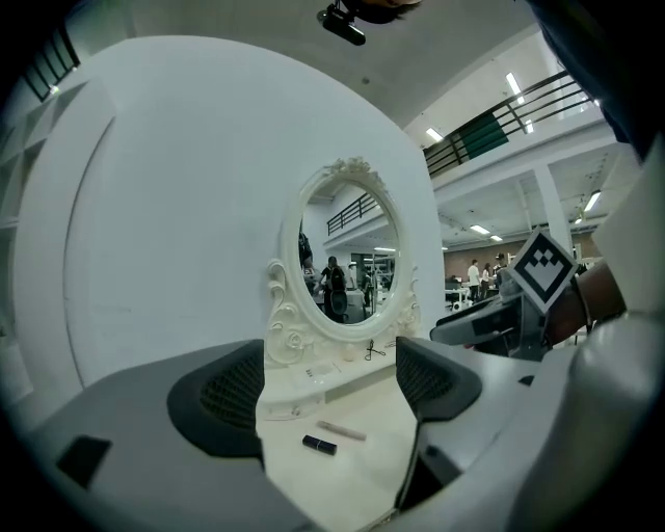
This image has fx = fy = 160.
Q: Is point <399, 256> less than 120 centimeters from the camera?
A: Yes
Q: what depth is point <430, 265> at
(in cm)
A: 82.0 centimeters
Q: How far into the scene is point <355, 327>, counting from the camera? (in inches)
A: 21.3 inches
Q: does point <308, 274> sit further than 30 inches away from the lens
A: No
